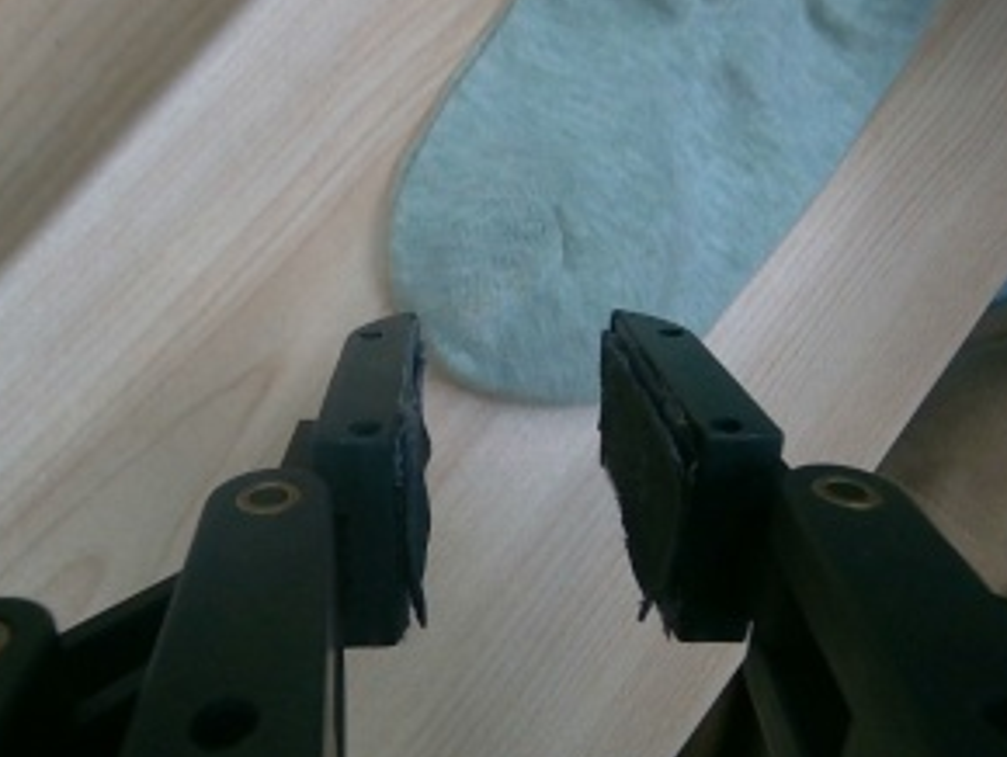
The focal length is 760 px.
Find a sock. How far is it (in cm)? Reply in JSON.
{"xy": [626, 154], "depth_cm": 16.8}
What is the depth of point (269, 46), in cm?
14.9
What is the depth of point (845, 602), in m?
0.061
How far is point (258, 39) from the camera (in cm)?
14.8
